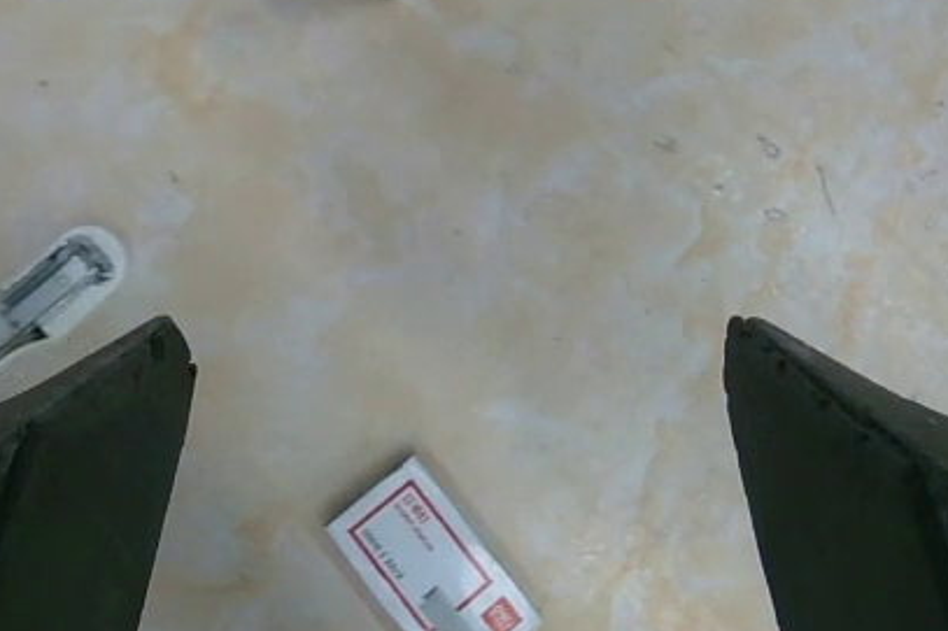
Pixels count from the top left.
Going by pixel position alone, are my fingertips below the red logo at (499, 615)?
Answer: No.
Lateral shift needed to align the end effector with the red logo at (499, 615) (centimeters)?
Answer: I'd say 1.4 cm right.
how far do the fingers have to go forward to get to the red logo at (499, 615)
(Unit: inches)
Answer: 0.4 in forward.
